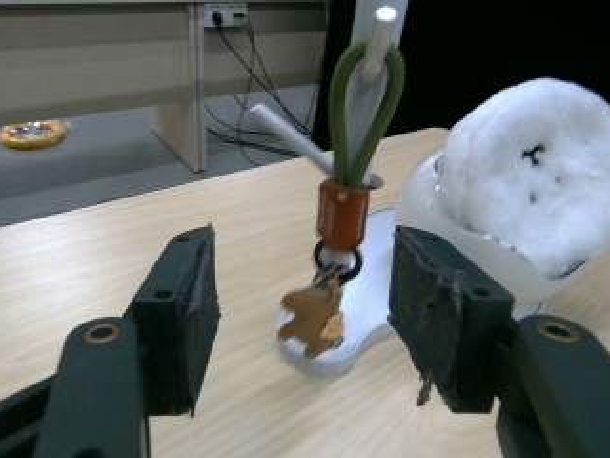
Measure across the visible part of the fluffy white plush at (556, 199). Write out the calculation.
Real span ~ 12.7 cm
Endpoints: (490, 100), (594, 255)
Span in pixels = sqrt((594 - 490)**2 + (255 - 100)**2) = 187 px
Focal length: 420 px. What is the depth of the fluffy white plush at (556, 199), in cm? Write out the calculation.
Distance = focal length * real span / span in pixels = 420 * 12.7 / 187 = 28.5 cm
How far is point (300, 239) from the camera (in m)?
0.397
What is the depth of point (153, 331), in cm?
7.3
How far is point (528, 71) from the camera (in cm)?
98.2
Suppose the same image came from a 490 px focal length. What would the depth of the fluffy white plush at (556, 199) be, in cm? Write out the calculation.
Distance = focal length * real span / span in pixels = 490 * 12.7 / 187 = 33.3 cm
